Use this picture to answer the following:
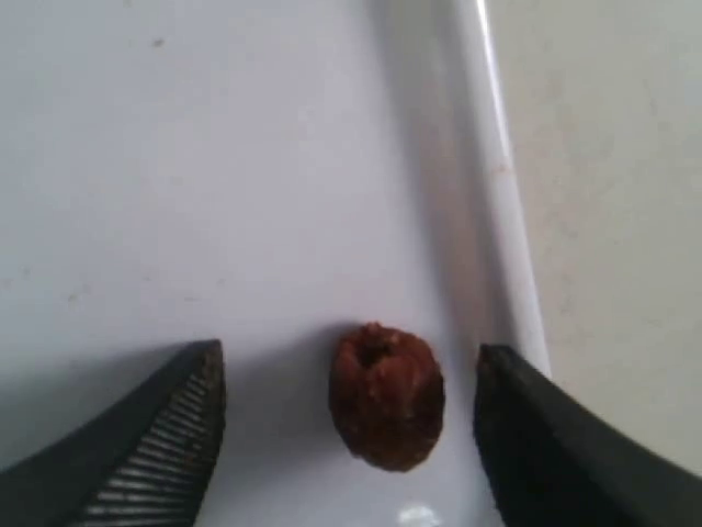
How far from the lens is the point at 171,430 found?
8.9cm

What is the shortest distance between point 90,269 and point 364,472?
8.3 centimetres

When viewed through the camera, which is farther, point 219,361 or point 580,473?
point 219,361

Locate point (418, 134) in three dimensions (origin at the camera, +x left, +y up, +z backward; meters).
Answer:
(-0.015, 0.022, -0.113)

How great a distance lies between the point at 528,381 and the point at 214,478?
0.081 m

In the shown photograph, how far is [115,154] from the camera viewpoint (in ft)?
0.349

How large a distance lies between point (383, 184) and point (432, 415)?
0.048m

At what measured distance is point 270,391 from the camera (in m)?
0.128

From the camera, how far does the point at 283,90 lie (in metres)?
0.107

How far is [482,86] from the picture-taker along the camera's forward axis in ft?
0.349

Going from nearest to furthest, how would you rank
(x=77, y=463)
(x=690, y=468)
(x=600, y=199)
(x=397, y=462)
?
(x=77, y=463)
(x=397, y=462)
(x=600, y=199)
(x=690, y=468)

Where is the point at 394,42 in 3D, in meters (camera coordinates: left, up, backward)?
(-0.009, 0.039, -0.107)

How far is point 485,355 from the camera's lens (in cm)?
11.2

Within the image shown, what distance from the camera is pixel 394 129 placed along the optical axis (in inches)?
4.44

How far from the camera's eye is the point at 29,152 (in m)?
0.104

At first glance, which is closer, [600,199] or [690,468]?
[600,199]

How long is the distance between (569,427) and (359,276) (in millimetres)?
54

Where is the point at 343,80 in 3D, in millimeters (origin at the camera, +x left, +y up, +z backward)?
(1, 32, -108)

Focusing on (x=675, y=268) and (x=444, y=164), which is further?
(x=675, y=268)

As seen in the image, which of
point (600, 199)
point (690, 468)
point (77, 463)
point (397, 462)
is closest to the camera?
point (77, 463)

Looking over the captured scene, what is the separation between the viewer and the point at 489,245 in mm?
120

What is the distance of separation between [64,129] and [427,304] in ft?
0.276

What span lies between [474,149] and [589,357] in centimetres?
6.7
